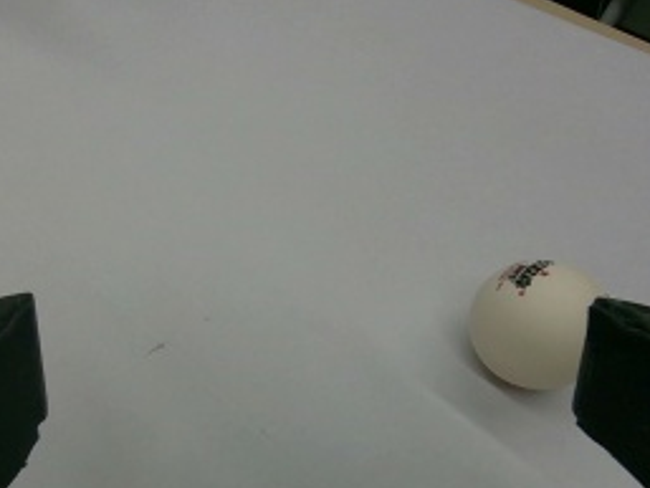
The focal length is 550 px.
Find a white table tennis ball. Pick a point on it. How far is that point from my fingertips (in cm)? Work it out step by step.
Where the fingertips would meet: at (305, 312), depth ≈ 11.2 cm
White table tennis ball: at (532, 299), depth ≈ 15.7 cm
Ahead = object depth - fingertip depth = 15.7 - 11.2 = 4.5 cm
Right of the fingertips ≈ 6.8 cm
Down from the fingertips ≈ -0.1 cm
Straight-line distance = √(ahead² + right² + down²) = √(4.5² + 6.8² + (-0.1)²) = 8.2 cm
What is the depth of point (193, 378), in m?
0.167
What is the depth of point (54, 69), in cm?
26.2
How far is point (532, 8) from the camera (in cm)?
38.3
